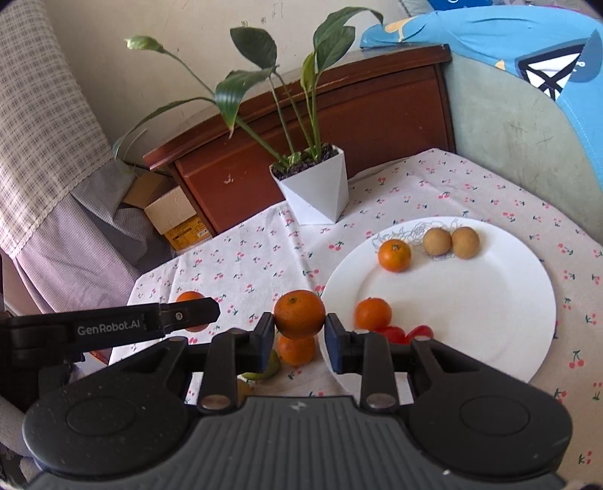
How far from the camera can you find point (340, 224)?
13.57 inches

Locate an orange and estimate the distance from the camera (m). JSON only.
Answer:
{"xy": [297, 351], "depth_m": 0.204}

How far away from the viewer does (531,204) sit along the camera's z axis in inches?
9.05

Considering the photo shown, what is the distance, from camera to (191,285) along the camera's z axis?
361 millimetres

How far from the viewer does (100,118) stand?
60.0cm

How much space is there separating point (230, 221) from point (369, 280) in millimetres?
259

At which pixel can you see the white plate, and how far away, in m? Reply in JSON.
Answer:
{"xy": [471, 320], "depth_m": 0.179}

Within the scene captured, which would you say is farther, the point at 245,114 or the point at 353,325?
the point at 245,114

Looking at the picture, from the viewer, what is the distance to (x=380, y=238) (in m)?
0.27

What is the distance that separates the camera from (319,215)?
34.6 centimetres

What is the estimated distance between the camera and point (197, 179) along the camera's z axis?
1.247 feet

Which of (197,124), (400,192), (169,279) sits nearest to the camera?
(197,124)

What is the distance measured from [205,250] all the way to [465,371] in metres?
0.41

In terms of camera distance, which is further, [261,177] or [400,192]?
[261,177]

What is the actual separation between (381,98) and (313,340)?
0.34 m

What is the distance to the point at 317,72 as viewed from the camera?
0.930ft

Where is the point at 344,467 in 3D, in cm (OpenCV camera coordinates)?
(0.8, 3.7, 3.8)

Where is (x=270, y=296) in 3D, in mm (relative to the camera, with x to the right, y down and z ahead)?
(-29, 45, 294)

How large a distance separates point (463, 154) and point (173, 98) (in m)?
0.71
